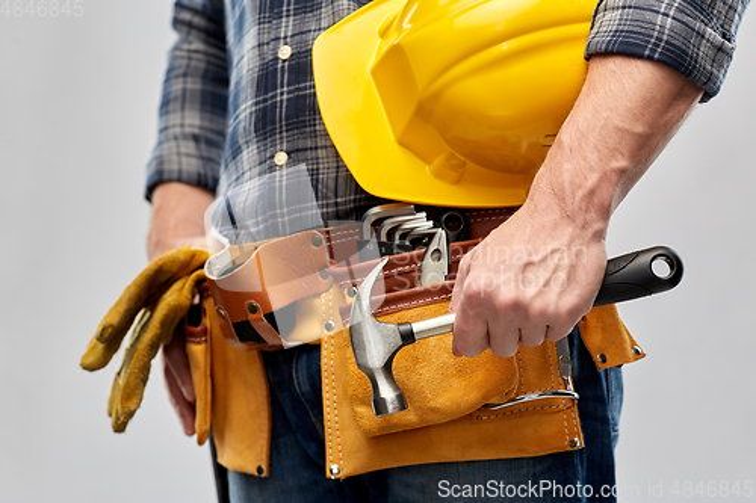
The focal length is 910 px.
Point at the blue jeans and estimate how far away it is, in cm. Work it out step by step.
Location: (428, 478)
Edge pixels: (229, 472), (613, 450)
Size in the image = √((613 - 229)² + (472 - 450)²) = 385 px
Physical size ≈ 38.3 cm
Depth = focal length · physical size / size in the image = 910 · 38.3 / 385 = 90.5 cm
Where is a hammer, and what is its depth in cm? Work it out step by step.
Location: (404, 334)
Edge pixels: (356, 355), (679, 262)
Size in the image = √((679 - 356)² + (355 - 262)²) = 336 px
Physical size ≈ 28.7 cm
Depth = focal length · physical size / size in the image = 910 · 28.7 / 336 = 77.7 cm
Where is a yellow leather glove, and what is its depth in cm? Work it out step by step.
Location: (144, 325)
Edge pixels: (108, 414), (185, 246)
Size in the image = √((185 - 108)² + (414 - 246)²) = 185 px
Physical size ≈ 20.0 cm
Depth = focal length · physical size / size in the image = 910 · 20.0 / 185 = 98.4 cm
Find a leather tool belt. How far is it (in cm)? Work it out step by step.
Location: (424, 367)
Edge pixels: (192, 340), (637, 358)
Size in the image = √((637 - 192)² + (358 - 340)²) = 445 px
Physical size ≈ 42.2 cm
Depth = focal length · physical size / size in the image = 910 · 42.2 / 445 = 86.3 cm
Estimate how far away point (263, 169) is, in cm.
93.2
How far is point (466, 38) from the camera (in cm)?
77.7
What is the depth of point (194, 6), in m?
1.18
